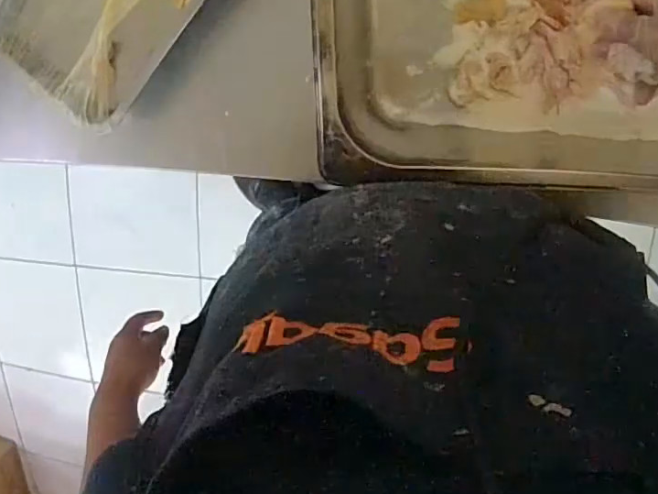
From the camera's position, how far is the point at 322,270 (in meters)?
0.308

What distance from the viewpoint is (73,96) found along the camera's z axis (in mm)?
499

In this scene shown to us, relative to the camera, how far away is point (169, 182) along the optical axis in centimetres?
141.2

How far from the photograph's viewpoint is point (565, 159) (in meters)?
0.503

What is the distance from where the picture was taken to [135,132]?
566 millimetres

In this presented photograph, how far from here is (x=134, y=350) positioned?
24.95 inches

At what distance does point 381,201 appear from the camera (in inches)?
12.68

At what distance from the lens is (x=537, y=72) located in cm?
45.2
